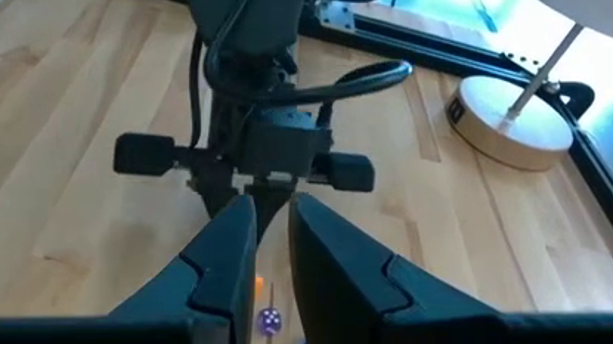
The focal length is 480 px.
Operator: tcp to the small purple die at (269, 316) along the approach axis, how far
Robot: 17.4 centimeters
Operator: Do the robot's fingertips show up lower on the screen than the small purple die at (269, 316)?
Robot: no
